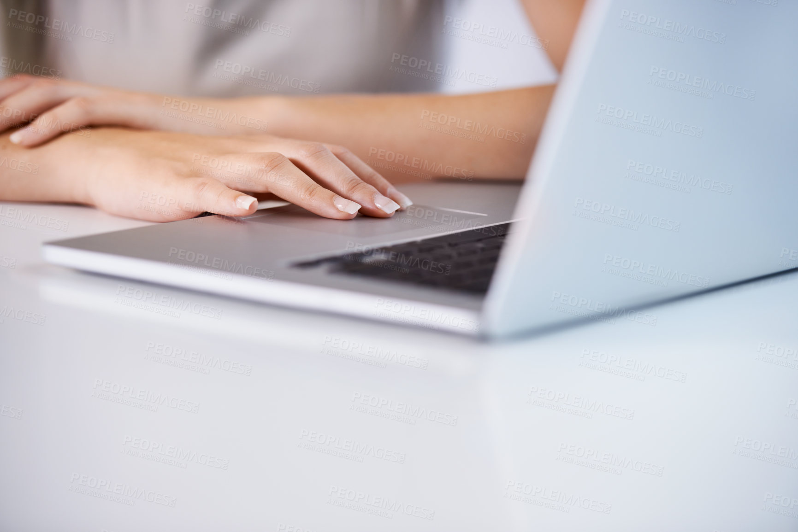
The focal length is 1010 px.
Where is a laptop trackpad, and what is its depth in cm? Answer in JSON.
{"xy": [373, 224], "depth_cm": 49.0}
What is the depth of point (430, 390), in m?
0.34
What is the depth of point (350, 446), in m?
0.32
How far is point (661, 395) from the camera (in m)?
0.34
